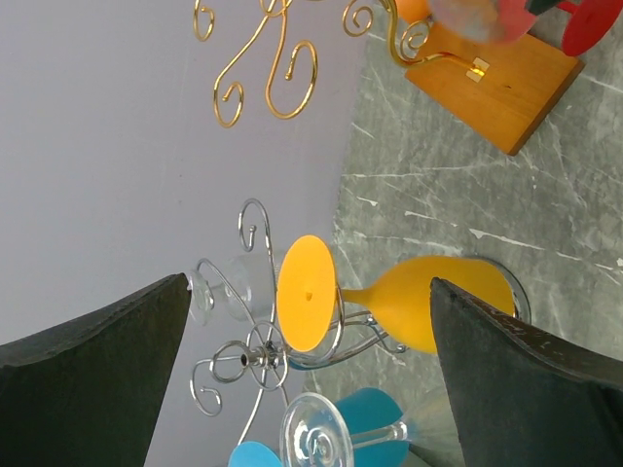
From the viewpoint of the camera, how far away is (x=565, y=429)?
0.213 ft

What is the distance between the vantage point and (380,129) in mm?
686

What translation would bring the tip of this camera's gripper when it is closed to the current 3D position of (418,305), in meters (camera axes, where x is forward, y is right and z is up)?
(0.151, 0.078, -0.033)

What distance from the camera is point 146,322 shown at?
0.116 m

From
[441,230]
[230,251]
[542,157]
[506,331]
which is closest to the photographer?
[506,331]

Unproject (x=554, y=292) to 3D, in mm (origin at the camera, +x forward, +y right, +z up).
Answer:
(468, 277, -67)

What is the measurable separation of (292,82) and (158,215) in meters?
0.288

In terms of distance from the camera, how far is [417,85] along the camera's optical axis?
1.979 ft

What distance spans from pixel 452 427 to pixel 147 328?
1.855 feet

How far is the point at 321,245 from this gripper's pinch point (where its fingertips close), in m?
0.122

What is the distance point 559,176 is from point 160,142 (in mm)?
501

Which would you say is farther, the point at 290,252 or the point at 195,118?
the point at 195,118

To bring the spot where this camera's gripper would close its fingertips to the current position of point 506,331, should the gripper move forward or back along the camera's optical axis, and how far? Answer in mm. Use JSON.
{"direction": "back", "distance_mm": 56}

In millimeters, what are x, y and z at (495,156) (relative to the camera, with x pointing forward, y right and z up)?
(527, 235, 99)

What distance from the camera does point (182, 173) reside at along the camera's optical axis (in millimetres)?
603

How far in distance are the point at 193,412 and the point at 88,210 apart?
0.386 m

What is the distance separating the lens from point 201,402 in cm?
72.3

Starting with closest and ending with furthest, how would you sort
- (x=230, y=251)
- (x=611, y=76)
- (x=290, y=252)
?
1. (x=290, y=252)
2. (x=611, y=76)
3. (x=230, y=251)

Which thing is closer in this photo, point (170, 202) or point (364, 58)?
point (170, 202)

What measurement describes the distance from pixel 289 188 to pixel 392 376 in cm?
34.6

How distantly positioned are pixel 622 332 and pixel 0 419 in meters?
0.511

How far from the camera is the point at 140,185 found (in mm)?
573

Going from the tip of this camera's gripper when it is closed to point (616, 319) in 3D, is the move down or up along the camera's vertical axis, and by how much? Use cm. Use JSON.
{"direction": "down", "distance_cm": 7.0}

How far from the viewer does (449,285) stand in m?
0.131

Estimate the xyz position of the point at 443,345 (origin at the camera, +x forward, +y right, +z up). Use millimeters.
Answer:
(130, 41, -35)

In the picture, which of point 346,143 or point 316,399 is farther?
point 346,143

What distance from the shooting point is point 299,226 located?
0.741 m
